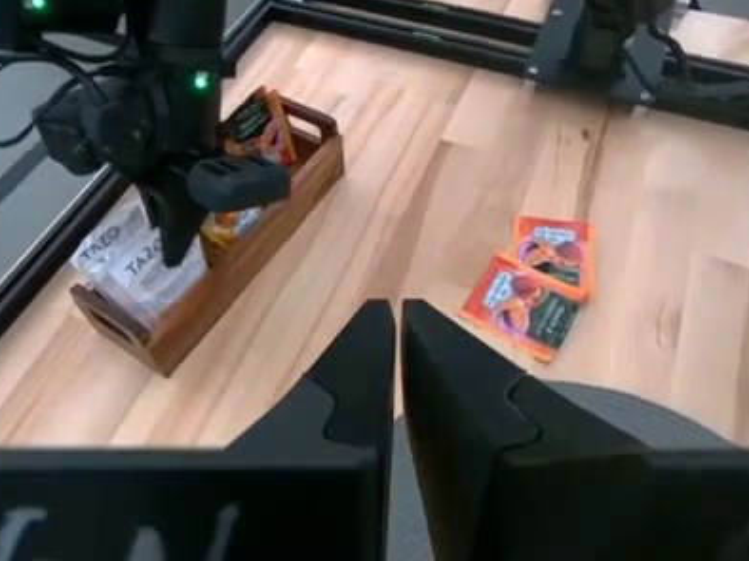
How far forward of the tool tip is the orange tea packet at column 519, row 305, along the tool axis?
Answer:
32.6 centimeters.
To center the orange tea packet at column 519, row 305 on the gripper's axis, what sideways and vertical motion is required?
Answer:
Move the gripper 12.5 centimeters to the right and 16.4 centimeters down.
